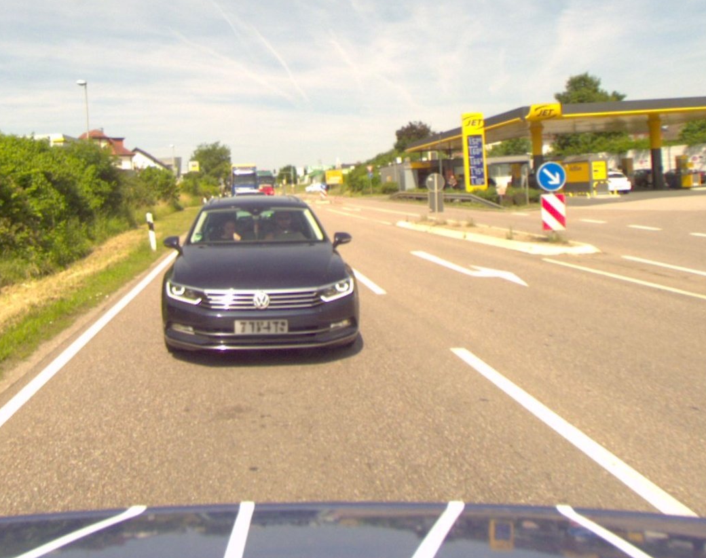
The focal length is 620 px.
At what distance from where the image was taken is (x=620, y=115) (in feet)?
137

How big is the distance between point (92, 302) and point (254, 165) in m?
55.5

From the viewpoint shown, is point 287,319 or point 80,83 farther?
point 80,83

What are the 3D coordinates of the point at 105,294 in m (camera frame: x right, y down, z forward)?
(-4.08, 0.27, 9.60)

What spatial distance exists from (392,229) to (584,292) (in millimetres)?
13080

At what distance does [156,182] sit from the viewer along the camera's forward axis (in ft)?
138

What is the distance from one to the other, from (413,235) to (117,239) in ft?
34.8

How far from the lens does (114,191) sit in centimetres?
2357

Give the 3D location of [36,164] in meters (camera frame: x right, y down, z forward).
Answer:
(-9.59, -3.35, 16.94)

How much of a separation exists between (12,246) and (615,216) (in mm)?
22005

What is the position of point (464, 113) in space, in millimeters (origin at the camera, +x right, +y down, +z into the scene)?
(7073, -11293, 42462)

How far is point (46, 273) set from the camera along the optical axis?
1396cm

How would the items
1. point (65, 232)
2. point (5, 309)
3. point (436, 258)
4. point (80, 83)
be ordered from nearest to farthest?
point (5, 309) → point (436, 258) → point (65, 232) → point (80, 83)

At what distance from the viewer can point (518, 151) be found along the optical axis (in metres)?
77.8

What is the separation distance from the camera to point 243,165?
61.8m

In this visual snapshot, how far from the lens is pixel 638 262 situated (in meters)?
12.9

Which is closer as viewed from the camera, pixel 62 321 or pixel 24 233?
pixel 62 321

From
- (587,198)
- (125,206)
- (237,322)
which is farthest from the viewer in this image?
(587,198)

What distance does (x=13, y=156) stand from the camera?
1508cm

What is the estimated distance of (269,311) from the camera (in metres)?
5.39

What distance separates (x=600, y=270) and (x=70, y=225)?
13.2 m

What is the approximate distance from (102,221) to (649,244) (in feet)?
54.2

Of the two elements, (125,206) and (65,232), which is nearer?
(65,232)
